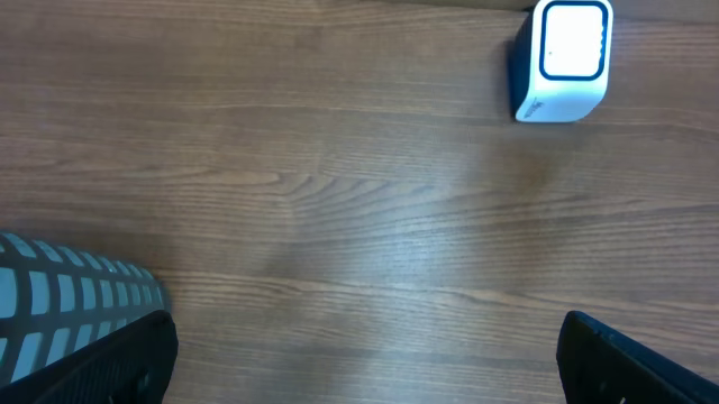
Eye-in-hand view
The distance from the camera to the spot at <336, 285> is 41.3 cm.
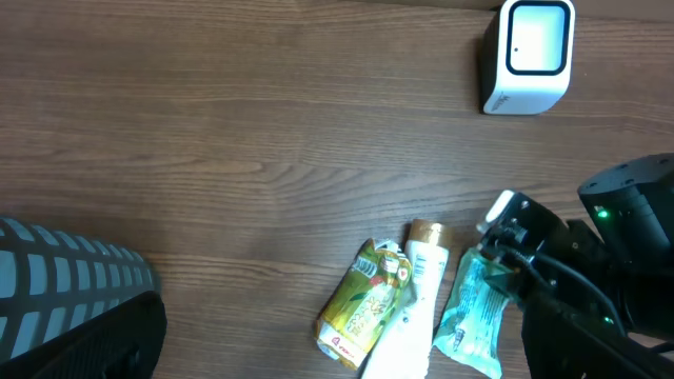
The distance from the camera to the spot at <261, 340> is 39.6 cm.
